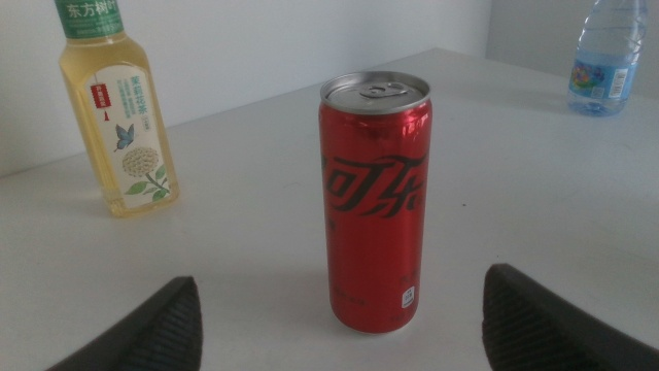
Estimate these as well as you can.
The straight-line distance between the gripper tips and the red soda can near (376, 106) is 0.12 metres.
The label near (119, 93) appears at a camera distance of 0.35 metres.
The off-center distance of the label near (119, 93) from the gripper centerline is 0.16 metres to the left.
The gripper, to aim squarely at the label near (119, 93), must move in the image up.
